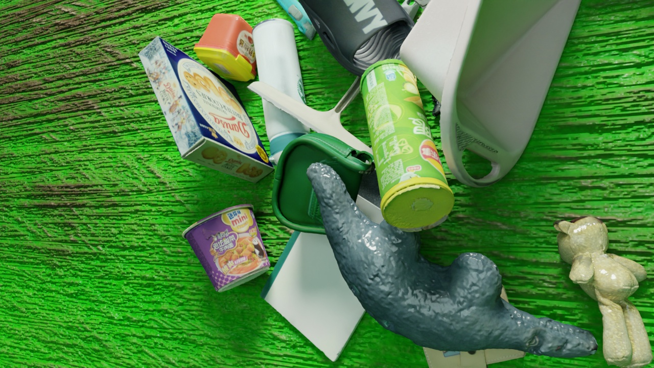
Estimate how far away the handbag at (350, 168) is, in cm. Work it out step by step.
Edge pixels: (337, 138), (295, 230)
True size across the line of sight ~ 12.9 cm
Size in the image = sqrt((337 - 295)**2 + (230 - 138)**2) = 101 px
Focal length ~ 470 px
Depth = focal length * true size / size in the image = 470 * 12.9 / 101 = 60.0 cm
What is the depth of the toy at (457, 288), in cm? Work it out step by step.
Edge pixels: (309, 180), (597, 345)
True size across the line of sight ~ 37.1 cm
Size in the image = sqrt((597 - 309)**2 + (345 - 180)**2) = 332 px
Depth = focal length * true size / size in the image = 470 * 37.1 / 332 = 52.5 cm
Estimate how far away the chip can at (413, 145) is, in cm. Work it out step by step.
Edge pixels: (389, 59), (422, 229)
True size across the line of sight ~ 19.4 cm
Size in the image = sqrt((422 - 389)**2 + (229 - 59)**2) = 173 px
Depth = focal length * true size / size in the image = 470 * 19.4 / 173 = 52.7 cm
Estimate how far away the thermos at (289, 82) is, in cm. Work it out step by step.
Edge pixels: (257, 24), (276, 164)
True size across the line of sight ~ 21.0 cm
Size in the image = sqrt((276 - 257)**2 + (164 - 24)**2) = 141 px
Depth = focal length * true size / size in the image = 470 * 21.0 / 141 = 70.0 cm
